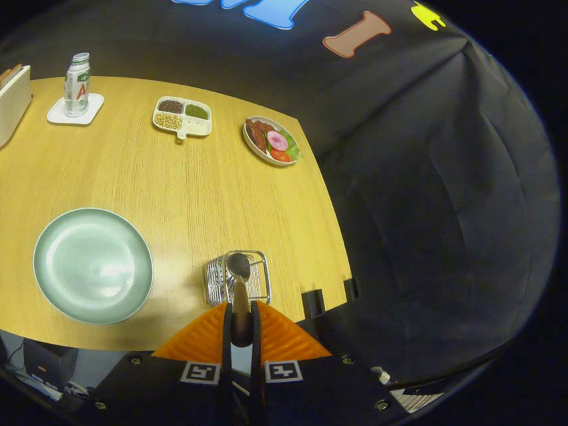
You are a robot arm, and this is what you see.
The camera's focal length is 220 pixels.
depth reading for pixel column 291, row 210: 59 centimeters
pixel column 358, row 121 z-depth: 75 centimeters
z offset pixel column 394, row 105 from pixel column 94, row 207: 38 centimeters
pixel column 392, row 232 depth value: 71 centimeters
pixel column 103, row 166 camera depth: 30 centimeters
